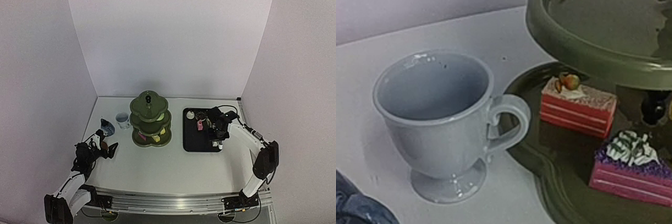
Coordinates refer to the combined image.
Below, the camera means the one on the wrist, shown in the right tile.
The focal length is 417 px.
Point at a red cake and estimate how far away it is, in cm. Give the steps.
Position in the image: (578, 106)
Edge pixels: (542, 94), (614, 113)
Apparent span = √((614 - 542)² + (113 - 94)²) = 74 px
Physical span ≈ 6.6 cm
Depth = focal length · physical span / apparent span = 417 · 6.6 / 74 = 37.2 cm
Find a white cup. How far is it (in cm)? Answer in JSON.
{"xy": [441, 123], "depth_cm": 25.2}
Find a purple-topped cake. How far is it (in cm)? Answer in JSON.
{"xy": [638, 169], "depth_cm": 32.0}
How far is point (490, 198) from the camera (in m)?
0.325
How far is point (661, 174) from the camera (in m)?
0.316
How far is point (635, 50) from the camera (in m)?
0.246
